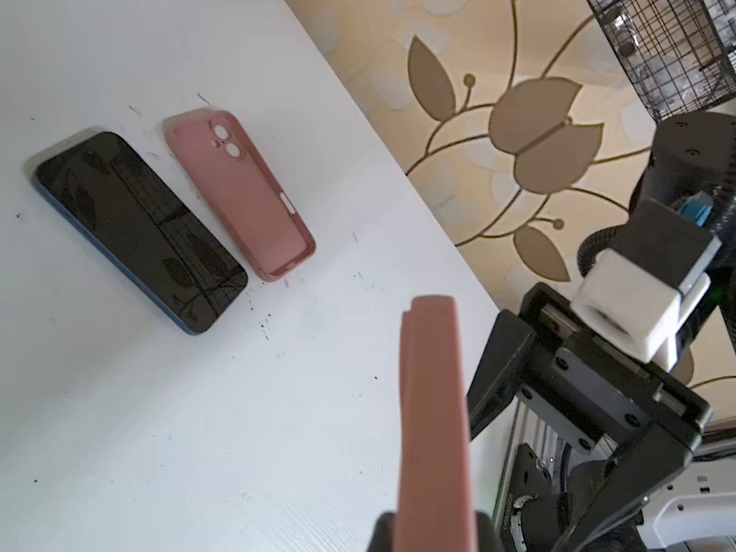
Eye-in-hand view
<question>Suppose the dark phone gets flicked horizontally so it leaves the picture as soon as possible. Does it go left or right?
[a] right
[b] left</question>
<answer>[b] left</answer>
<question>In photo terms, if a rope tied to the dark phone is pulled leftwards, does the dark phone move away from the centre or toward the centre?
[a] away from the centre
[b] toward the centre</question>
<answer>[a] away from the centre</answer>
